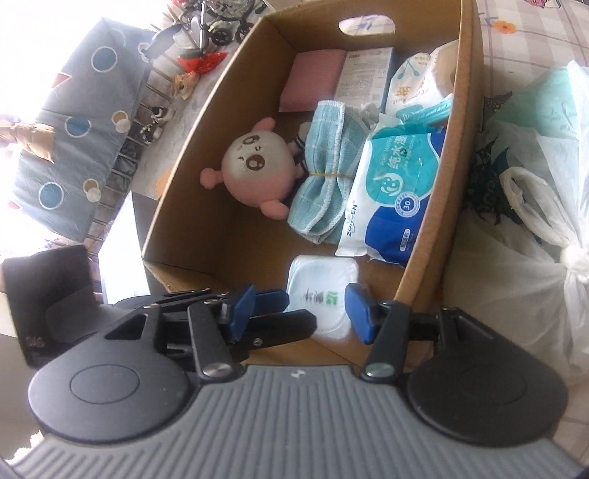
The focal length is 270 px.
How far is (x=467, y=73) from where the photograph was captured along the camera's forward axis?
15.1 centimetres

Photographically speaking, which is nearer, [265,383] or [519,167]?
[265,383]

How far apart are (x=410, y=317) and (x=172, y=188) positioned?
0.319 metres

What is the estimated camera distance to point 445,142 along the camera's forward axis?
14.8 centimetres

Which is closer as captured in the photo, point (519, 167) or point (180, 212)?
point (519, 167)

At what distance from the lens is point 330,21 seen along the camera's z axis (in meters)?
0.306

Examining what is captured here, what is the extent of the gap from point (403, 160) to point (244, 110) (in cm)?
24.8

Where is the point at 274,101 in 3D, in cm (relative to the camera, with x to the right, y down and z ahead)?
(-3.9, -20.5, 39.7)

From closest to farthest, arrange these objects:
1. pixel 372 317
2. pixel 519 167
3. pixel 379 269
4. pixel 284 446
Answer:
pixel 284 446
pixel 372 317
pixel 519 167
pixel 379 269

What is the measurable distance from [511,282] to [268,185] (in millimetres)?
269

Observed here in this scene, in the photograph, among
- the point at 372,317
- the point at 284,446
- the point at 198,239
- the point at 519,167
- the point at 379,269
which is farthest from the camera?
the point at 198,239

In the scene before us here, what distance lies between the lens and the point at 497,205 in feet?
0.549

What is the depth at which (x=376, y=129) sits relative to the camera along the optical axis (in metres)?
0.261

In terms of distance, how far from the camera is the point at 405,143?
229 mm

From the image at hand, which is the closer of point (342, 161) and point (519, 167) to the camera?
point (519, 167)

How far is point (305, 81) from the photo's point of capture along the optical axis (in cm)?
37.3

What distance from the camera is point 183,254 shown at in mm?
351

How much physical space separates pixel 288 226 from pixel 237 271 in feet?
0.314

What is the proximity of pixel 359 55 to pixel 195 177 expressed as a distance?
289 mm

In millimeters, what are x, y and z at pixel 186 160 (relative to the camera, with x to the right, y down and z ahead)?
(-145, -94, 326)

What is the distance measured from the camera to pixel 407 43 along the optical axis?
0.924 ft

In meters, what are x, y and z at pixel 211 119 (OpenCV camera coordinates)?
(-0.119, -0.152, 0.335)

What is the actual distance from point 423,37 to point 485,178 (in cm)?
21.8
